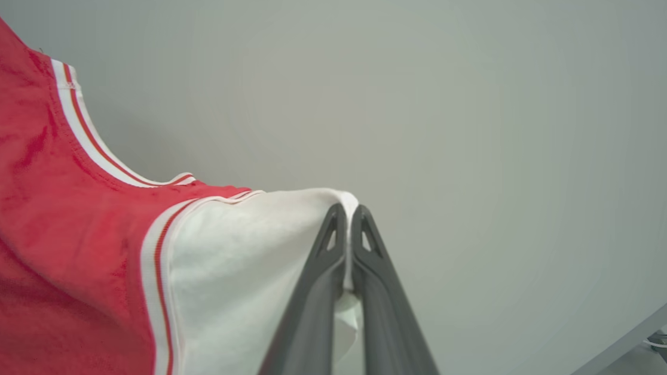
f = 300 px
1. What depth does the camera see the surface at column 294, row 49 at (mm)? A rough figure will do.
305 millimetres
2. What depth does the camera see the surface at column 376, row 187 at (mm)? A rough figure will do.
338 millimetres
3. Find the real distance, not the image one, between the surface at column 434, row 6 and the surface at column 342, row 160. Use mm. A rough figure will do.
179 millimetres
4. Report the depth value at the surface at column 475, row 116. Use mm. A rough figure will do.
292 millimetres
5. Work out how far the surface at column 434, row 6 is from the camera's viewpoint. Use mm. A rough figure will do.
278 millimetres
